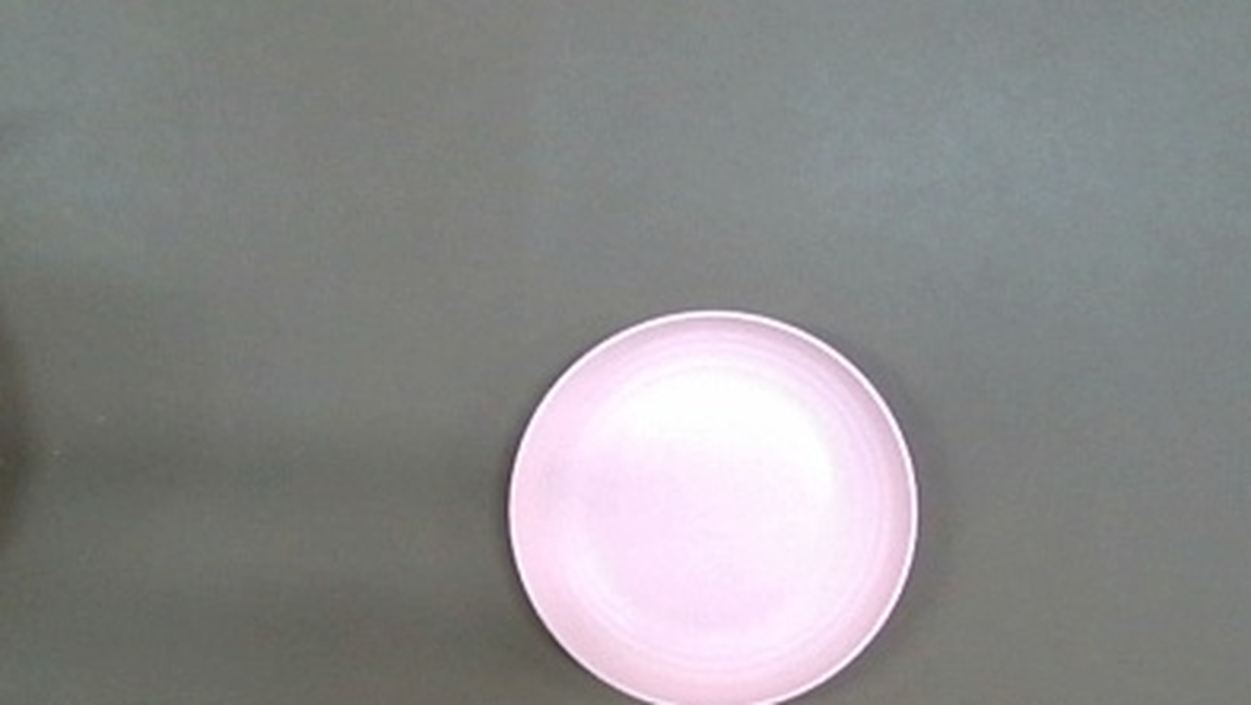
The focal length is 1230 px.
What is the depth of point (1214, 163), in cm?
58.4
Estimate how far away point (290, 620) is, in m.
0.630
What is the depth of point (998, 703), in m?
0.618
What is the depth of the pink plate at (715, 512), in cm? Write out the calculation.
Physical span: about 19.8 cm
Opposite edges: (509, 512), (919, 512)
Span in the image = 919 - 509 = 410 px
Distance from the camera = focal length * physical span / span in the image = 1230 * 19.8 / 410 = 59.4 cm
